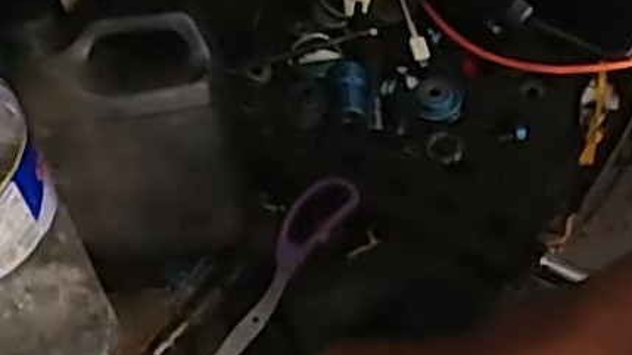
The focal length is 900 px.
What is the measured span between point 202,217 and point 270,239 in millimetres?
55

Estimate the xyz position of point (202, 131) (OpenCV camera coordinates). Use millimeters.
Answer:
(-70, -28, 555)

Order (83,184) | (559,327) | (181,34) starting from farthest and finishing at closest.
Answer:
(83,184) > (181,34) > (559,327)

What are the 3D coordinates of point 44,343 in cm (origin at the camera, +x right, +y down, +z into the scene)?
(-17.8, 10.9, 60.2)

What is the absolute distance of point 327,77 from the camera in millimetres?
651

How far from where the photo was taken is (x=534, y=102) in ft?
2.069

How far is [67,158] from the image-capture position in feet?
1.855

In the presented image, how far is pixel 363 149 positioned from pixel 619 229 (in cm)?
19.0

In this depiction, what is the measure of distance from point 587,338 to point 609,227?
244 millimetres

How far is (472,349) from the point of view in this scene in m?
0.437

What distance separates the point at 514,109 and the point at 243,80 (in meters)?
0.196

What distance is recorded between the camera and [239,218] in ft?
2.035

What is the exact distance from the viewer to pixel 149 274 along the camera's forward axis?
649 mm

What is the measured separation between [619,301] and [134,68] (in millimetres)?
297

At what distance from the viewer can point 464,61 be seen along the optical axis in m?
0.657

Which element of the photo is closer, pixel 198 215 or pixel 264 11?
pixel 198 215

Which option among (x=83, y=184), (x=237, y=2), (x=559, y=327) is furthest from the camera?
(x=237, y=2)

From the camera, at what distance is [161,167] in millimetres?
570

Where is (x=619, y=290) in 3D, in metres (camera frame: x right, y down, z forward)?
(0.141, 0.053, 0.426)

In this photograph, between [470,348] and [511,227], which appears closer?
[470,348]

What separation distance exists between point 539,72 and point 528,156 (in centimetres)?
6.3

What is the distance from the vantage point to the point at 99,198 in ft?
1.934

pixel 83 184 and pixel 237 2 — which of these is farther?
pixel 237 2
